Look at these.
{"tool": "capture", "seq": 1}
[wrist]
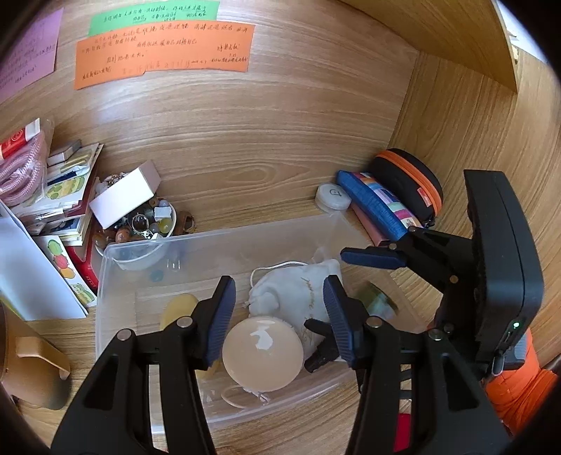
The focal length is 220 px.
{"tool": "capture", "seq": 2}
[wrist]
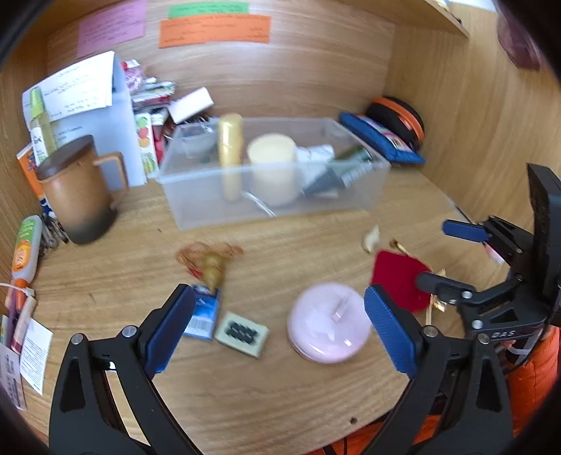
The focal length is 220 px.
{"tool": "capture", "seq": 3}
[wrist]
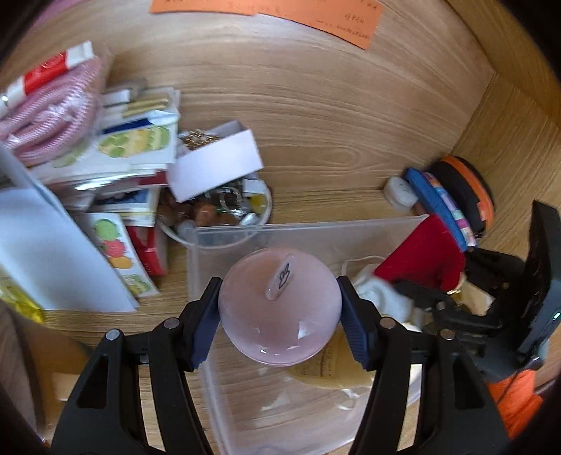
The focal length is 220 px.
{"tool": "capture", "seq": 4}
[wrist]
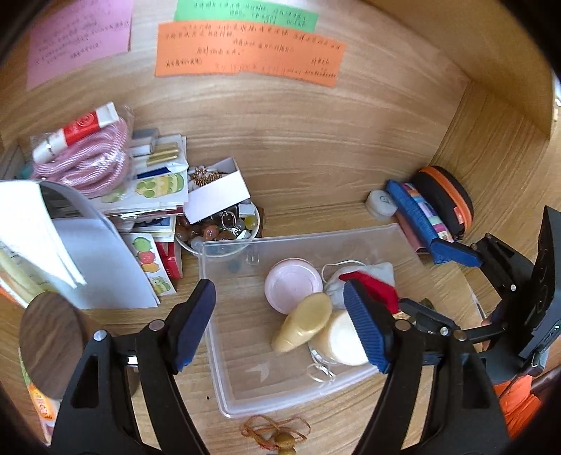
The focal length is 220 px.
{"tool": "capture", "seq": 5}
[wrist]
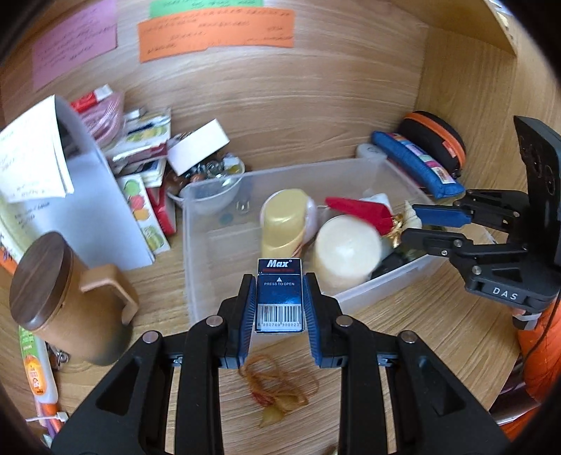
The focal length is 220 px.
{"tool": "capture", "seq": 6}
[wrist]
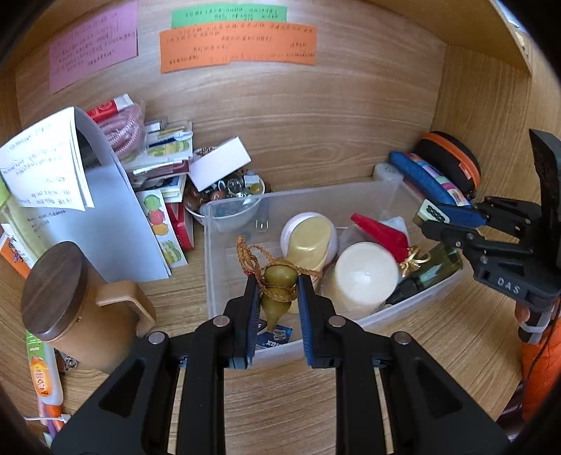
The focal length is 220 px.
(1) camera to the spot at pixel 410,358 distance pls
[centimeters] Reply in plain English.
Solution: The spot at pixel 410,358 appears at a camera distance of 5.3 centimeters.
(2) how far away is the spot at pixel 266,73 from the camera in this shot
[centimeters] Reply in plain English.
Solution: The spot at pixel 266,73 has a depth from the camera of 23.5 centimeters.
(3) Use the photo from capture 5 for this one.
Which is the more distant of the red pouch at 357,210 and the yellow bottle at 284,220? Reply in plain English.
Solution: Of the pair the red pouch at 357,210 and the yellow bottle at 284,220, the one farther out is the red pouch.
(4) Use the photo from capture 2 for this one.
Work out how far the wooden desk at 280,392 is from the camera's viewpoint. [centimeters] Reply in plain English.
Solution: From the lens, the wooden desk at 280,392 is about 12.2 centimeters away.
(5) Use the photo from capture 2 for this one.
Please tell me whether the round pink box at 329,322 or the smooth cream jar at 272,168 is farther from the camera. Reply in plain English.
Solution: When the round pink box at 329,322 and the smooth cream jar at 272,168 are compared by camera distance, the farther is the smooth cream jar.
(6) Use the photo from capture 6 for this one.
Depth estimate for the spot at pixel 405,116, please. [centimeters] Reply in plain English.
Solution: The camera is separated from the spot at pixel 405,116 by 34.0 centimeters.
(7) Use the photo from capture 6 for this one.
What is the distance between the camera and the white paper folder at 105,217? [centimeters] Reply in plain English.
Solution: The white paper folder at 105,217 sits 15.9 centimeters from the camera.
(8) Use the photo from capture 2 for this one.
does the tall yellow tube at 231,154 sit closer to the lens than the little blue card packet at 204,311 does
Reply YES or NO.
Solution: NO
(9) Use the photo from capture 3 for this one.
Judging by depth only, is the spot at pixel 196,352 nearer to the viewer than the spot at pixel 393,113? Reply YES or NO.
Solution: YES
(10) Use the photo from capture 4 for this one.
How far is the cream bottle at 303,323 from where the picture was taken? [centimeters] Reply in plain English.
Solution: The distance between the lens and the cream bottle at 303,323 is 13.6 centimeters.
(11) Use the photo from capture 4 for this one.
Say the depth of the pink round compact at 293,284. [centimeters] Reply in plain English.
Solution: From where the picture was taken, the pink round compact at 293,284 is about 21.6 centimeters away.
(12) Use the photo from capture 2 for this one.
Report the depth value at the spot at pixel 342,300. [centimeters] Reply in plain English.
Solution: Seen from the camera, the spot at pixel 342,300 lies at a depth of 13.9 centimeters.
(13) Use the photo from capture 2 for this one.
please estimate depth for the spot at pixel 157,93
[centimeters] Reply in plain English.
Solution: As far as I can tell, the spot at pixel 157,93 is 22.8 centimeters from the camera.
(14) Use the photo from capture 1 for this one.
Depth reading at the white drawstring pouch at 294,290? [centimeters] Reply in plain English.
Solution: In camera coordinates, the white drawstring pouch at 294,290 has a depth of 19.1 centimeters.
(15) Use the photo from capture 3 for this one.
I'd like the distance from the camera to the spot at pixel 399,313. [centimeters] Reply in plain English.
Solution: Measured from the camera, the spot at pixel 399,313 is 16.0 centimeters away.
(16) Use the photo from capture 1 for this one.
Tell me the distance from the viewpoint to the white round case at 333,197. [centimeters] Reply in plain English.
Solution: As far as I can tell, the white round case at 333,197 is 36.6 centimeters from the camera.
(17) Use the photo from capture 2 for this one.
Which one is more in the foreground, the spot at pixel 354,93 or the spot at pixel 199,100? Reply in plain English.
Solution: Between the spot at pixel 354,93 and the spot at pixel 199,100, the one more in the foreground is the spot at pixel 199,100.
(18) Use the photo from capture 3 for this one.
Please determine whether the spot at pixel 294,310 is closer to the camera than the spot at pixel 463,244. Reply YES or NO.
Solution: YES
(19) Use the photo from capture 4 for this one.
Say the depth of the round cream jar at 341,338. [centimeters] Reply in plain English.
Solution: Along the camera's viewing axis, the round cream jar at 341,338 is 16.1 centimeters out.
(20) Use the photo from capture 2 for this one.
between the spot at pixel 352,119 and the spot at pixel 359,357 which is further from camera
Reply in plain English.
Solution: Measured from the camera, the farther of the spot at pixel 352,119 and the spot at pixel 359,357 is the spot at pixel 352,119.
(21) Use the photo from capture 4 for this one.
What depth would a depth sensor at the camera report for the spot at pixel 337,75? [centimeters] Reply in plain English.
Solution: Looking through the camera, the spot at pixel 337,75 is about 21.3 centimeters away.
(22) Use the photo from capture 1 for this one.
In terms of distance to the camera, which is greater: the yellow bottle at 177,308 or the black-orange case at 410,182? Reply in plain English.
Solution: Depth comparison of the yellow bottle at 177,308 and the black-orange case at 410,182: the farther is the black-orange case.
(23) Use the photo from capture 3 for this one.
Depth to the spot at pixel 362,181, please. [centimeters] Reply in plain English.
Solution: The scene depth at the spot at pixel 362,181 is 33.5 centimeters.
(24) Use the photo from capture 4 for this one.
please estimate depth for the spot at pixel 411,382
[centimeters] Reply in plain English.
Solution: The z-distance from the camera to the spot at pixel 411,382 is 4.3 centimeters.
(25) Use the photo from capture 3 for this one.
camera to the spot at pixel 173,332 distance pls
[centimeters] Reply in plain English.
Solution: The depth of the spot at pixel 173,332 is 6.9 centimeters.
